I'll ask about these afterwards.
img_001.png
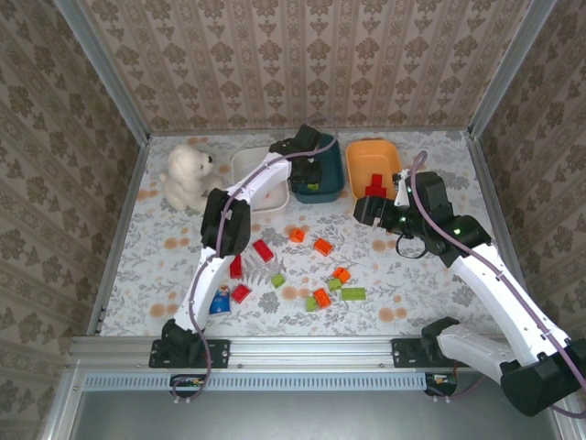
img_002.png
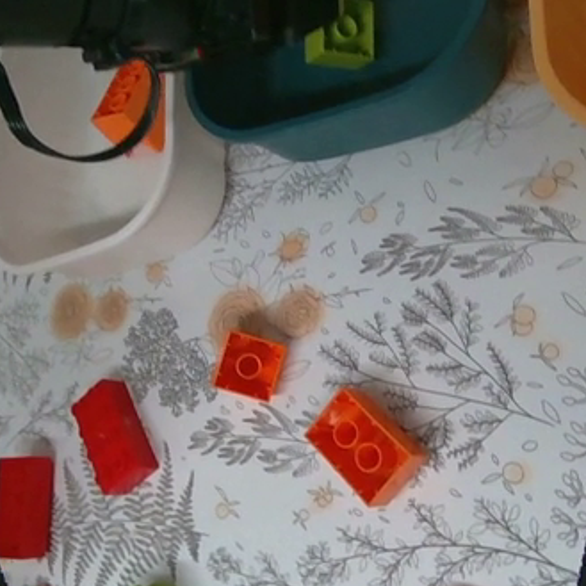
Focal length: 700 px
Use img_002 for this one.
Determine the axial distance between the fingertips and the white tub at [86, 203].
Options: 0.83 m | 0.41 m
0.41 m
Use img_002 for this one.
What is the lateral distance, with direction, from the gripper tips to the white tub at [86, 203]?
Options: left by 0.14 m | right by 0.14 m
left by 0.14 m
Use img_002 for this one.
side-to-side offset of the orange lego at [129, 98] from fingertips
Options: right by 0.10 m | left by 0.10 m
left by 0.10 m
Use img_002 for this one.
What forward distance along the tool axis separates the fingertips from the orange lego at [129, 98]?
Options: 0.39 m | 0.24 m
0.39 m
